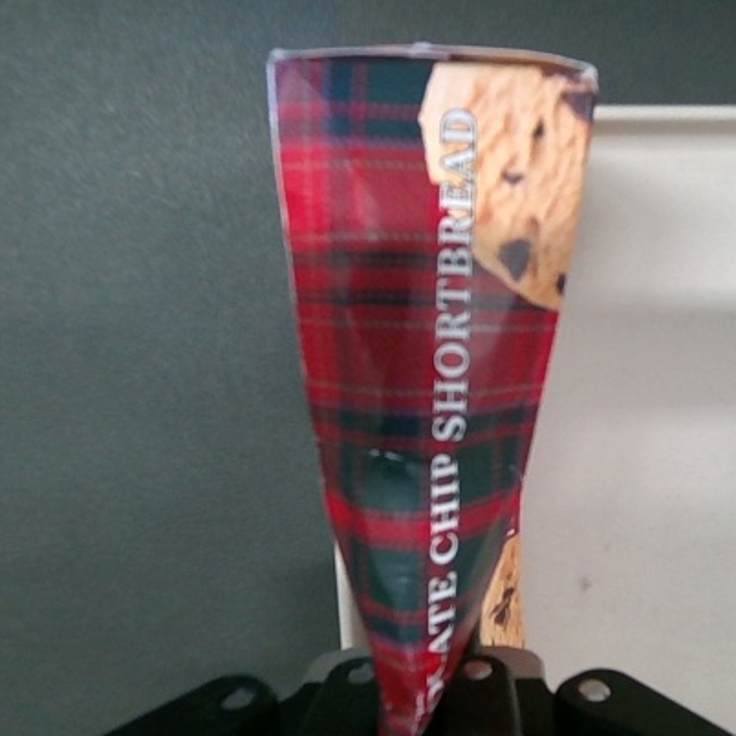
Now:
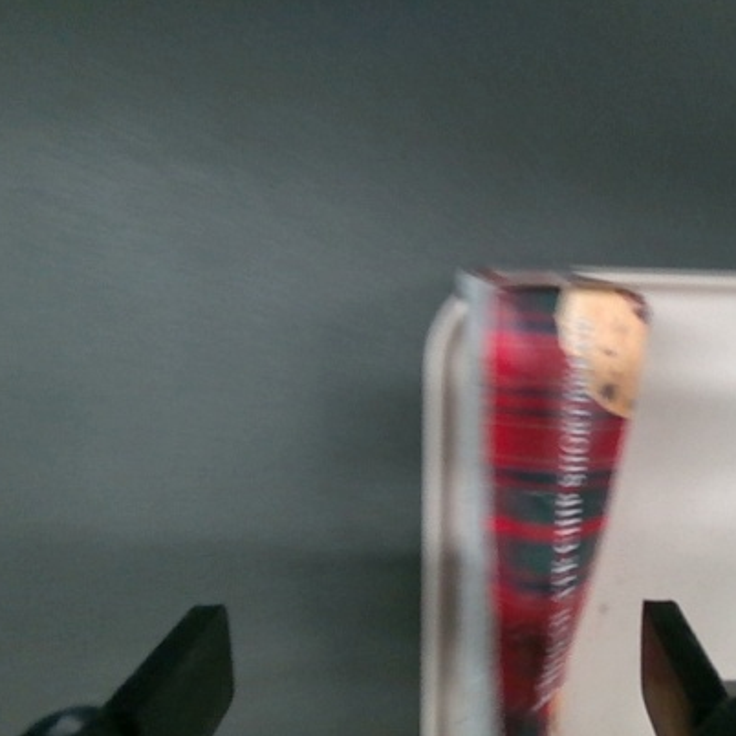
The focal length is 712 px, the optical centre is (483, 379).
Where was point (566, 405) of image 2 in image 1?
[431, 281]
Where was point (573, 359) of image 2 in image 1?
[442, 191]
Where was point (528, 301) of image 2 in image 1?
[347, 79]
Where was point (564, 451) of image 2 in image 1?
[432, 372]
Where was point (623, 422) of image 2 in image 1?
[547, 316]
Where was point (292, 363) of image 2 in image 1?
[121, 265]
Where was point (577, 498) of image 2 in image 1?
[458, 462]
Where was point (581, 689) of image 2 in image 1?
hidden
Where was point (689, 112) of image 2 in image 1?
out of view
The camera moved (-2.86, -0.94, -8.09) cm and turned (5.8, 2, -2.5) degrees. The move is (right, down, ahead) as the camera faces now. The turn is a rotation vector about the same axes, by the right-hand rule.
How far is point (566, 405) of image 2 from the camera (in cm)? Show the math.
In image 1: (431, 281)
Lens distortion: small
With the camera's turn undone = (431, 281) rotated by (-5.8, -2, 2.5) degrees = (409, 351)
Parallax in x = 409 - 566 = -157 px
Pixels from centre = 409 - 483 = -74 px
Depth = (focal length * move right - pixels from centre * move ahead) / parallax = (712 * (-2.86) - (-74) * (-8.09)) / (-157) = (-2036.32 - 598.66) / (-157) = -2634.98 / (-157) = 16.8 cm
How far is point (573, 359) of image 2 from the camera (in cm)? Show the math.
In image 1: (442, 191)
Lens distortion: small
With the camera's turn undone = (442, 191) rotated by (-5.8, -2, 2.5) degrees = (425, 264)
Parallax in x = 425 - 573 = -148 px
Pixels from centre = 425 - 483 = -58 px
Depth = (focal length * move right - pixels from centre * move ahead) / parallax = (712 * (-2.86) - (-58) * (-8.09)) / (-148) = (-2036.32 - 469.22) / (-148) = -2505.54 / (-148) = 16.9 cm
